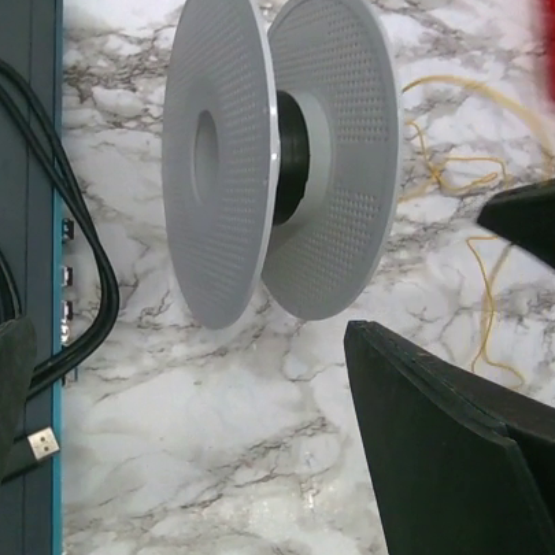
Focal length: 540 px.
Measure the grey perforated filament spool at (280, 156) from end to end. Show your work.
Actual span ~ 18.8 cm
Opposite edges: (280, 11), (280, 303)
Apparent span = 303 - 11 = 292 px
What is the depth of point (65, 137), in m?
0.40
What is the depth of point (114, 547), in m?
0.35
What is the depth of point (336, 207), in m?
0.29
